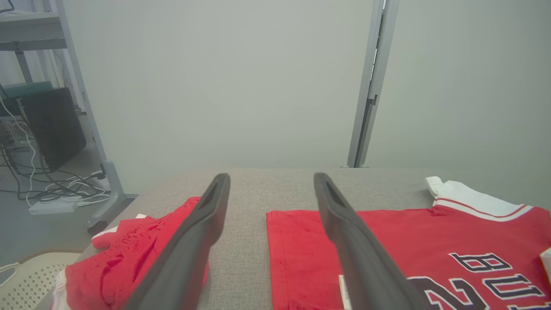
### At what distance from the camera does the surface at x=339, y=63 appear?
The surface at x=339, y=63 sits 25.9 in from the camera.

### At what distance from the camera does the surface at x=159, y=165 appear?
The surface at x=159, y=165 sits 32.2 in from the camera.

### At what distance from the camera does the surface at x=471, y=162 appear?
The surface at x=471, y=162 sits 30.6 in from the camera.

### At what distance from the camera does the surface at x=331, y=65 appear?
The surface at x=331, y=65 sits 26.0 in from the camera.

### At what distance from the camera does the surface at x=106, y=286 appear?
The surface at x=106, y=286 sits 7.1 in from the camera.

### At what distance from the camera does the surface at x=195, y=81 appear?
The surface at x=195, y=81 sits 26.6 in from the camera.

